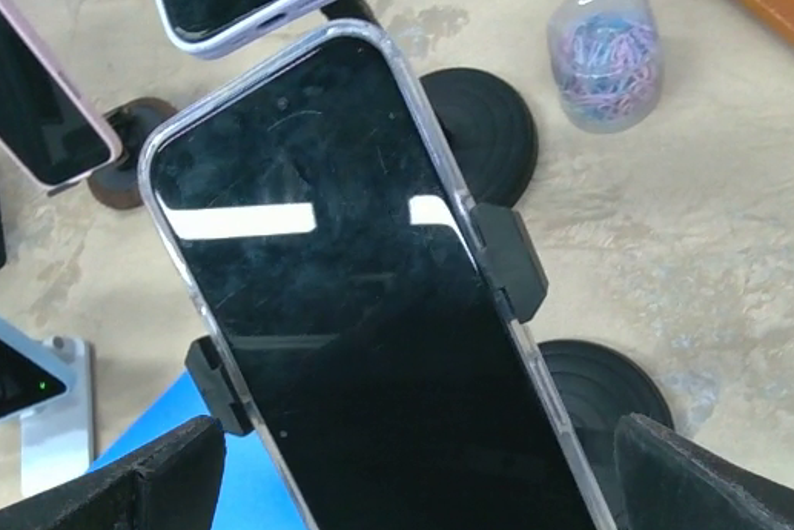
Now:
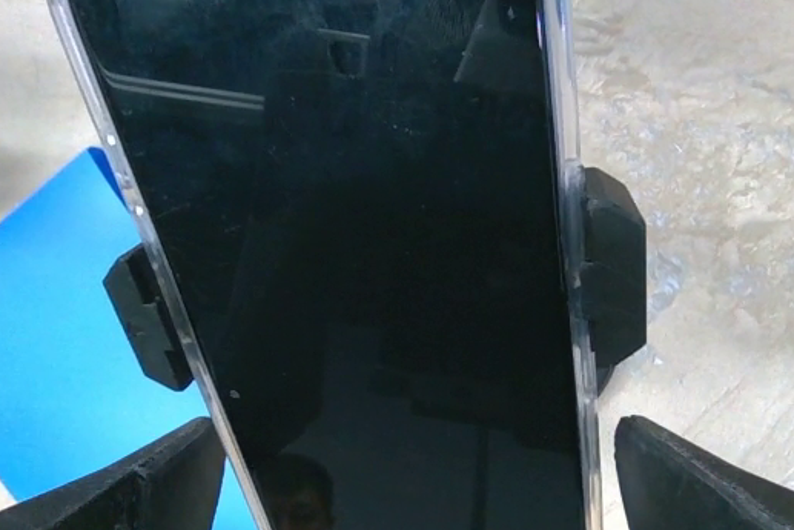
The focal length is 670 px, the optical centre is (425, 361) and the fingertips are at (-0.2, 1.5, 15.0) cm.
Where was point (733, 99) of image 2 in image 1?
[729, 231]
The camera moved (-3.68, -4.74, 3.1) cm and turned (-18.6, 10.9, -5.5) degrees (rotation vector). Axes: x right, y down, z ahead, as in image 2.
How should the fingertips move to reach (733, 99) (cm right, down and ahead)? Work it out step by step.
Same point in image 1: (729, 231)
Lens distortion: small
Without the rotation = (729, 231) rotated by (18.6, -10.9, 5.5) degrees = (632, 27)
Shift in x = 632 - 733 = -101 px
Pixels from centre = 632 - 425 = 207 px
Depth = (focal length · move right - pixels from centre · move ahead) / shift = (670 · (-3.68) - 207 · 3.1) / (-101) = (-2465.6 - 641.7) / (-101) = -3107.3 / (-101) = 30.8 cm
Right of the camera ≈ 14.3 cm
Down from the camera ≈ -12.2 cm
Offset = (right, down, depth) - fingertips = (14.3, -12.2, 30.8) - (-0.2, 1.5, 15.0) = (14.5, -13.7, 15.8) cm
Between the fingers? no
